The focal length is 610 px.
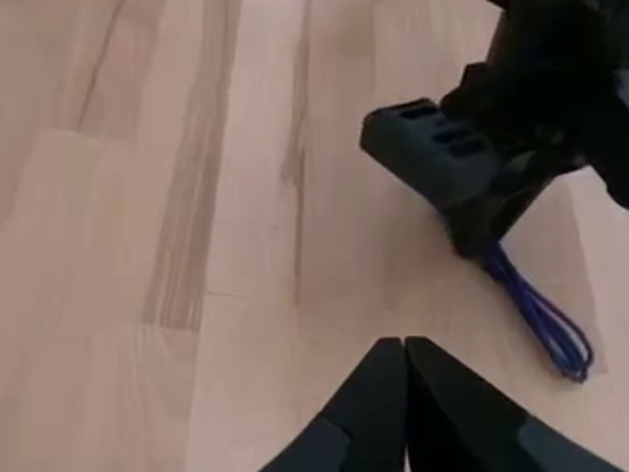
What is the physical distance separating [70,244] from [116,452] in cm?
9.7

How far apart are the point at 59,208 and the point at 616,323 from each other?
12.43 inches

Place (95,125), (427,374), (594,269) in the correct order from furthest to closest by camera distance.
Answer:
(594,269), (95,125), (427,374)

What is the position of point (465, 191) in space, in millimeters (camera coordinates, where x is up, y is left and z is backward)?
(19, -66, -267)

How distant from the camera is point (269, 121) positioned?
0.357 m

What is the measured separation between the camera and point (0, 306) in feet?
0.860

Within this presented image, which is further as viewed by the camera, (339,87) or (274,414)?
(339,87)

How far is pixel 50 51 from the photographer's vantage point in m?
0.336

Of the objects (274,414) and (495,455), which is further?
(274,414)

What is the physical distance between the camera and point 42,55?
1.091 ft

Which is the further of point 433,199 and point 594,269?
point 594,269

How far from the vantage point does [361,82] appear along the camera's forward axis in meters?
0.395

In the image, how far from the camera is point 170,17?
373 mm

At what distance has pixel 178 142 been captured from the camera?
0.331 meters

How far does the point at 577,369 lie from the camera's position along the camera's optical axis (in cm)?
33.0

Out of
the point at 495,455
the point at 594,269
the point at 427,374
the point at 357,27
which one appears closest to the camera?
the point at 495,455

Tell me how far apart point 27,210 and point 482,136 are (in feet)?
0.698

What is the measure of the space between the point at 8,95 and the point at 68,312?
0.123 meters

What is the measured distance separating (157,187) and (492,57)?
0.567 feet

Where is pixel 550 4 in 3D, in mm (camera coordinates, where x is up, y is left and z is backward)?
(86, -88, -226)

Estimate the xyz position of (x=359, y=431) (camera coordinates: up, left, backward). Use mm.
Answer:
(-22, -5, -69)

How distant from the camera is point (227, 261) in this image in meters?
0.305

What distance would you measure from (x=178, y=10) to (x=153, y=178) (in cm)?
12.4
